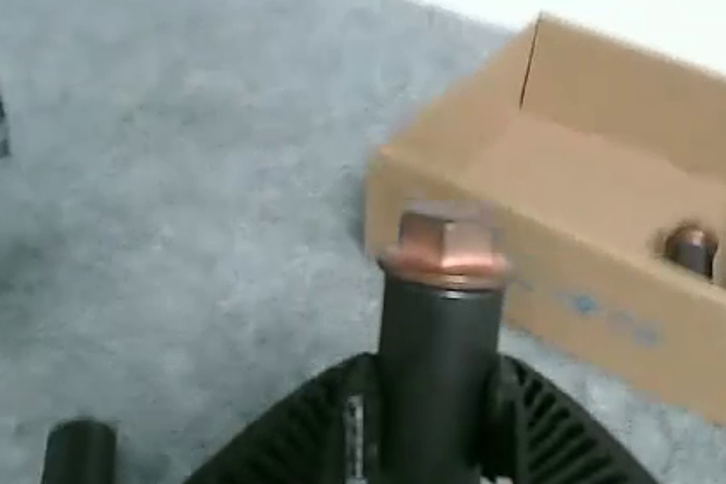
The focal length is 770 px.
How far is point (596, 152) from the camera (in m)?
0.38
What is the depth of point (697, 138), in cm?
37.2
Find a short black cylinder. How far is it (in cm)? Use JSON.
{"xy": [439, 335], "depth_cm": 11.3}
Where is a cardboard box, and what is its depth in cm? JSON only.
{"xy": [596, 142], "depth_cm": 39.1}
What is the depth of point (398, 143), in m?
0.29
